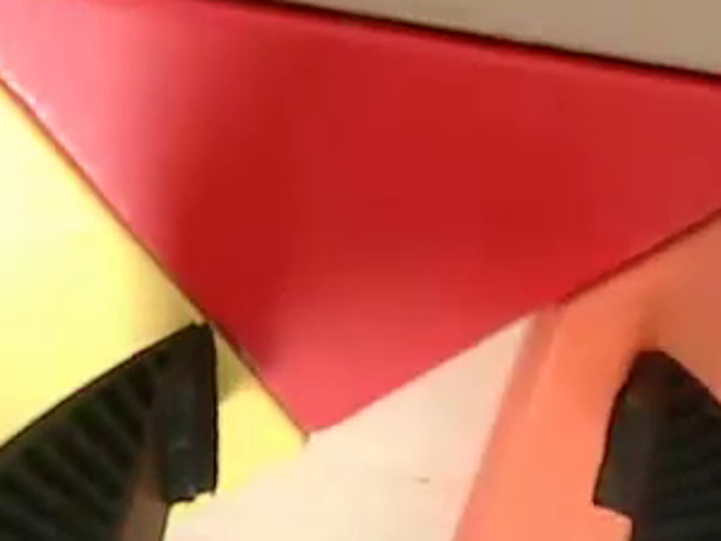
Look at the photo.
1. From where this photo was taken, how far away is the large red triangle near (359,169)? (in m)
About 0.120 metres.
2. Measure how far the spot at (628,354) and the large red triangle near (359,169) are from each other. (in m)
About 0.039 metres.
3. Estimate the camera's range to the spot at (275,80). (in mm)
About 115 millimetres.
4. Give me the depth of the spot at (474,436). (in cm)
About 14.4 centimetres.
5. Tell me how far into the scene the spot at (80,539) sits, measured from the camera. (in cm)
About 9.6 centimetres.
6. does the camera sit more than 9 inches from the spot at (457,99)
No.
